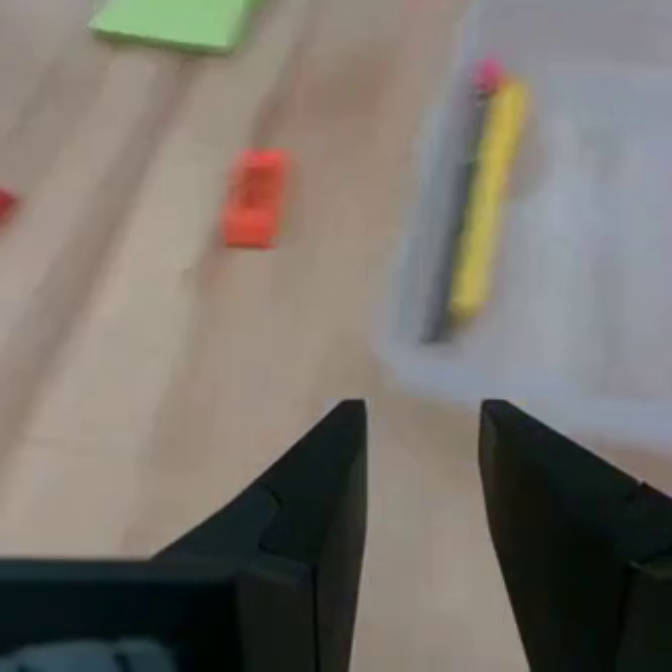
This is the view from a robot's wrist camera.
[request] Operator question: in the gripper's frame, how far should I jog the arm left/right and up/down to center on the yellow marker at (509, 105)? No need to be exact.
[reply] right 6 centimetres, up 4 centimetres
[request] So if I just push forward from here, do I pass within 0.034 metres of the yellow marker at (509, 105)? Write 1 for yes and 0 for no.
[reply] 0
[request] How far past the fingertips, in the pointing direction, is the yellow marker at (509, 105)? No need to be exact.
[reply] about 22 centimetres
